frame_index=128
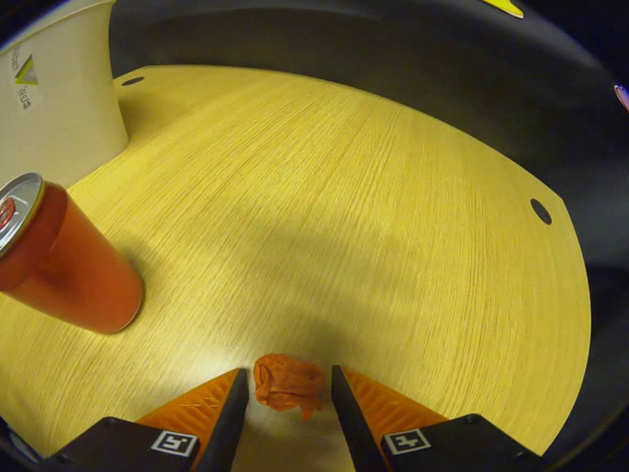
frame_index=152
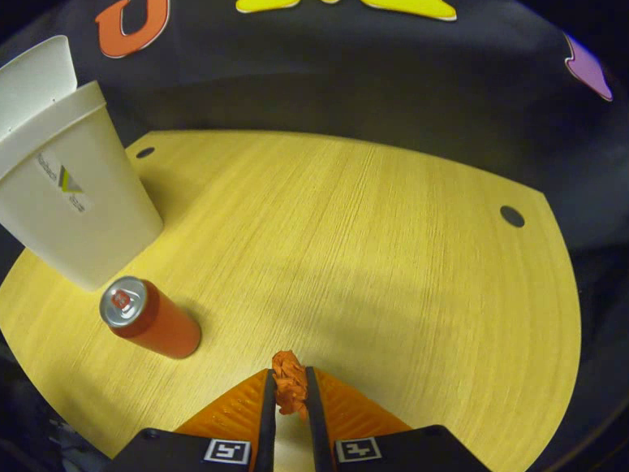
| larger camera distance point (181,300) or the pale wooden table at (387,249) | pale wooden table at (387,249) |
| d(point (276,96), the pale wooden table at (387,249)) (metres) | 0.39 |
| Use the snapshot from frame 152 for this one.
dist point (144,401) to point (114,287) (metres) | 0.17 |
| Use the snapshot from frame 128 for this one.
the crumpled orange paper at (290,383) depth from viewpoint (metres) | 0.12 |
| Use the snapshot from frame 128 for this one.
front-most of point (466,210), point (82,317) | point (82,317) |
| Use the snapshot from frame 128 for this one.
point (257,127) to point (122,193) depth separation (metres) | 0.08 |
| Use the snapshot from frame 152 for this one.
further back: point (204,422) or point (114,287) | point (114,287) |
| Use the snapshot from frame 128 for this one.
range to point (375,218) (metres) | 0.21 |
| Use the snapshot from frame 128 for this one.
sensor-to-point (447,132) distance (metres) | 0.35 |
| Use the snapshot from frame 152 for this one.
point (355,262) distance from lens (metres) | 0.31 |
